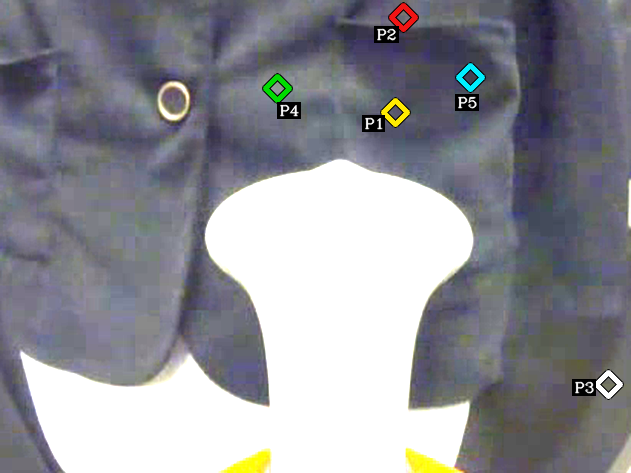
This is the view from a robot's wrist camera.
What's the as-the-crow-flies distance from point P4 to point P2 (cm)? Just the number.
7.4
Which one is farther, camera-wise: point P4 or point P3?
point P3
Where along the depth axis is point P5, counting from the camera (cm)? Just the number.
22.5
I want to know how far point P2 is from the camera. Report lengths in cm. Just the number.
21.7
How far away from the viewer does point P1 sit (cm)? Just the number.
23.7
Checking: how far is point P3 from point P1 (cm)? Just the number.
24.7
